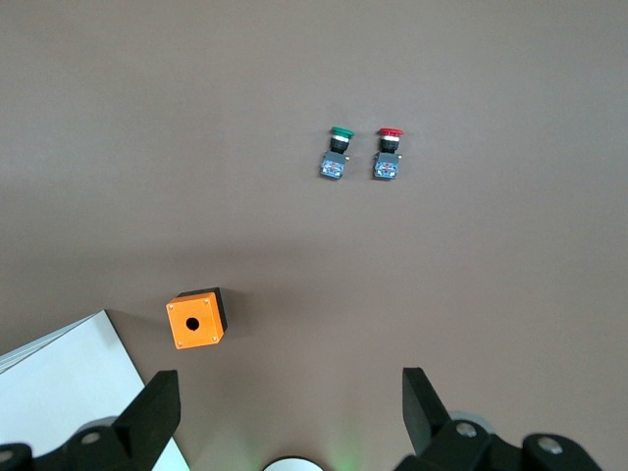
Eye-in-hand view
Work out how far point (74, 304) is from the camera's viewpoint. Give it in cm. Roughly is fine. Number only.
67

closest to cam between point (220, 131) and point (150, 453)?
point (150, 453)

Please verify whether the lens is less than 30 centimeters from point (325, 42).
no

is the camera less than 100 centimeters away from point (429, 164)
yes

